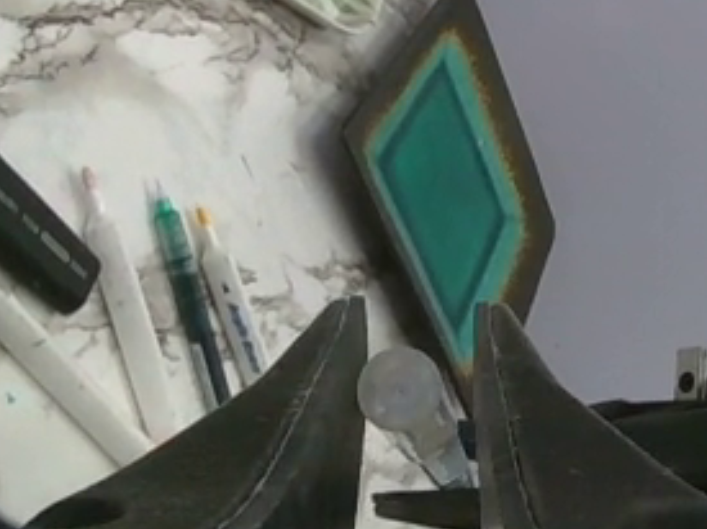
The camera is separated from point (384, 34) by 58.0cm.
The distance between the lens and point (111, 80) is 38.3cm.
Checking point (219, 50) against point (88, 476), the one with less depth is point (88, 476).
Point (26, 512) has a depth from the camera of 33.0cm.
